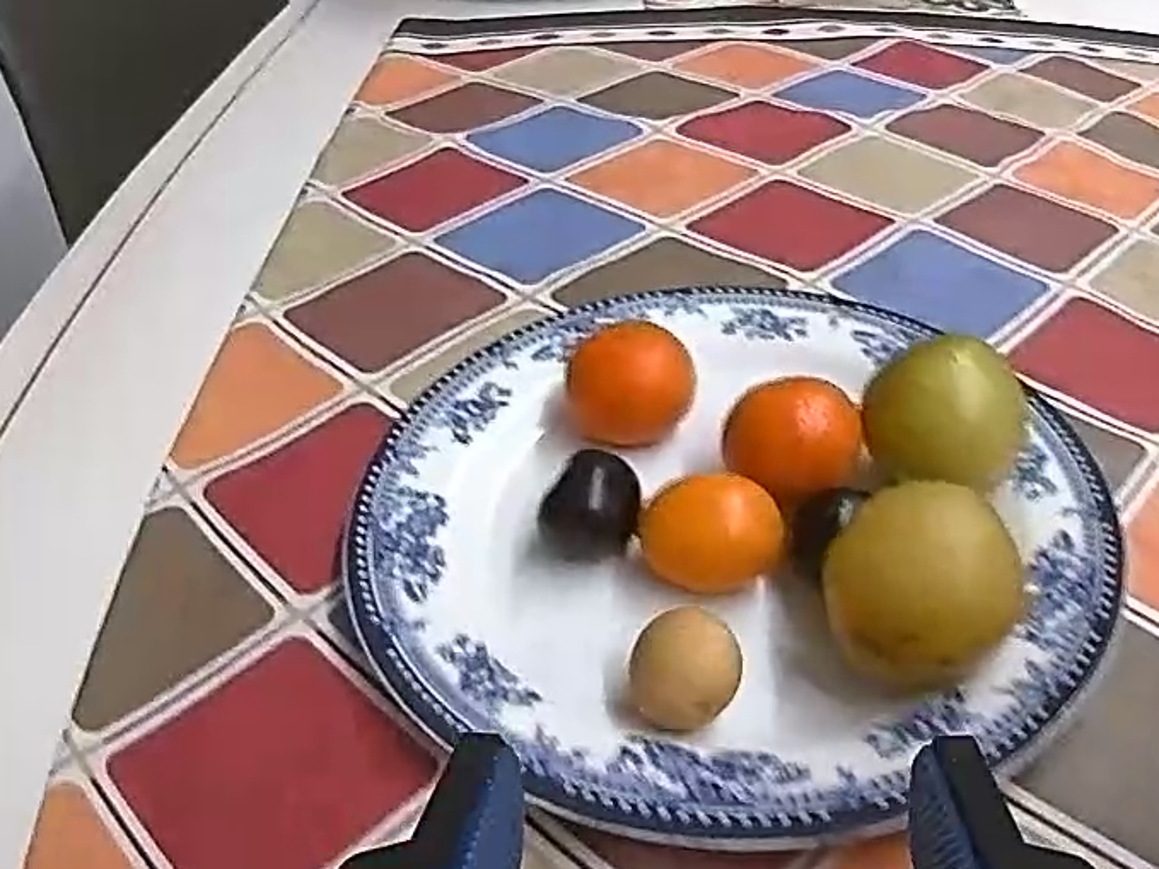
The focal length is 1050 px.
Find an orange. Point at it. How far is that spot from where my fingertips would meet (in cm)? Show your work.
Where the fingertips would meet: at (713, 772), depth ~ 13.1 cm
Orange: at (627, 379), depth ~ 31.2 cm
Ahead = object depth - fingertip depth = 31.2 - 13.1 = 18.1 cm
Right of the fingertips ~ -2.6 cm
Down from the fingertips ~ -7.0 cm
Total distance = sqrt(ahead**2 + right**2 + down**2) = sqrt(18.1**2 + (-2.6)**2 + (-7.0)**2) = 19.6 cm
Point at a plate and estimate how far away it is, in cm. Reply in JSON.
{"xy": [504, 634], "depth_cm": 26.7}
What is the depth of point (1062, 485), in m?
0.30
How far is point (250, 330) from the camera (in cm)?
38.3
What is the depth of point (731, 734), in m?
0.25
